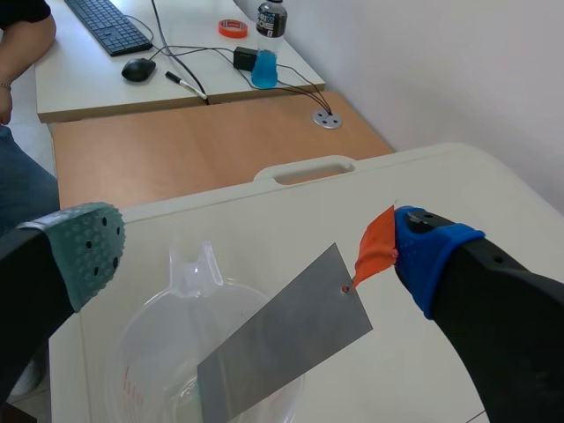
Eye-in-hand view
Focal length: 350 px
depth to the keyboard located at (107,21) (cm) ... 94.6
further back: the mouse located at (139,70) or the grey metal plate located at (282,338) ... mouse
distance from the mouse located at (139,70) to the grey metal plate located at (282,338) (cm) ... 82.0
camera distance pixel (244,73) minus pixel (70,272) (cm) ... 81.5
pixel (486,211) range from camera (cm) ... 39.8
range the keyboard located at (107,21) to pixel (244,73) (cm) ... 42.4
